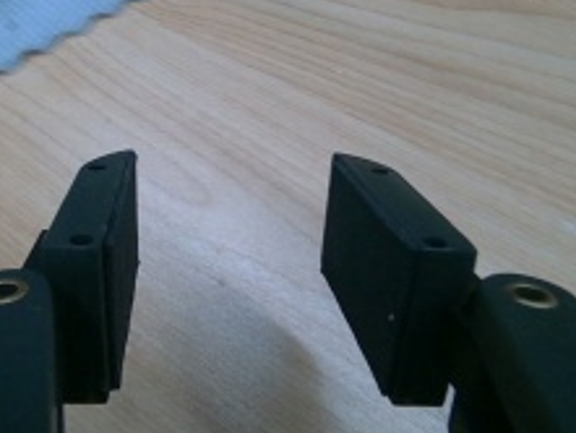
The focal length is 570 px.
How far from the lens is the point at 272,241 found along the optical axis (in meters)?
0.137

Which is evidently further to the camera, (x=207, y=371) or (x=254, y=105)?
(x=254, y=105)

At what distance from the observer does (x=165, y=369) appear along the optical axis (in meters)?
0.117

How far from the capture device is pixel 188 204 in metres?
0.139

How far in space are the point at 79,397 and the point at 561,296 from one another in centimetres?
6.2

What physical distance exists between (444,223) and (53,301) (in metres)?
0.052

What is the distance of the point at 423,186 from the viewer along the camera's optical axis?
0.497 feet

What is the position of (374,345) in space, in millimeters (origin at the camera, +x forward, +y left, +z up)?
(87, -12, -19)

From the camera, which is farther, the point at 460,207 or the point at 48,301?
the point at 460,207

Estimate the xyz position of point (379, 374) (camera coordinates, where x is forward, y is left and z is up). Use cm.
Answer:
(8.5, -1.2, -2.2)

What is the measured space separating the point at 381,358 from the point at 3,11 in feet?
0.531

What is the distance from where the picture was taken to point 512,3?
0.199 m

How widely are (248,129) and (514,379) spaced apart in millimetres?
106

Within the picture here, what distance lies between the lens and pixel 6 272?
0.067m

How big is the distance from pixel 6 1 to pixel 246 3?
0.266ft

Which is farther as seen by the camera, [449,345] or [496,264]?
[496,264]

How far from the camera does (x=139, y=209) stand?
13.7cm

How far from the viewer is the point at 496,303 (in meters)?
0.072

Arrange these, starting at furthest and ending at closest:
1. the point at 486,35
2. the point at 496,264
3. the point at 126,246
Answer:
the point at 486,35, the point at 496,264, the point at 126,246

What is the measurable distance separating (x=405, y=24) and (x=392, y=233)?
12.7 cm

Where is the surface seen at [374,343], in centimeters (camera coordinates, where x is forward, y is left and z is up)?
(8.7, -1.2, -1.8)

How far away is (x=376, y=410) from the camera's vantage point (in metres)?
0.119

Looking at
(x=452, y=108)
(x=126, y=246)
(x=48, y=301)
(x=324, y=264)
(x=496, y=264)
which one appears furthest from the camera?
(x=452, y=108)
